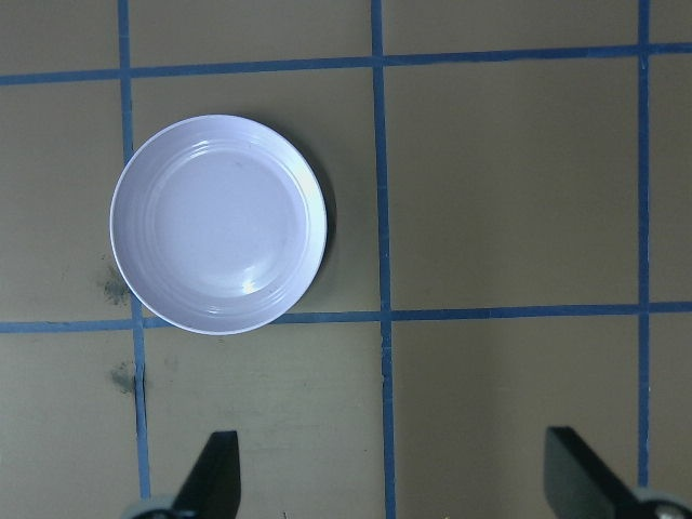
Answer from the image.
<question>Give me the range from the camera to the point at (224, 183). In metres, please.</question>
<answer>approx. 0.477 m</answer>
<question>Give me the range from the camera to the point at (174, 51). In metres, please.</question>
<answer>approx. 0.478 m</answer>
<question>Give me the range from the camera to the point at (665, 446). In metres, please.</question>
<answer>approx. 0.473 m</answer>
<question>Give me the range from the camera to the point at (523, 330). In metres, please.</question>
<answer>approx. 0.475 m</answer>
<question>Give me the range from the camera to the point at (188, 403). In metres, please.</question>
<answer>approx. 0.490 m</answer>
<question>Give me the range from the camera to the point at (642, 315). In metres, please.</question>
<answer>approx. 0.470 m</answer>
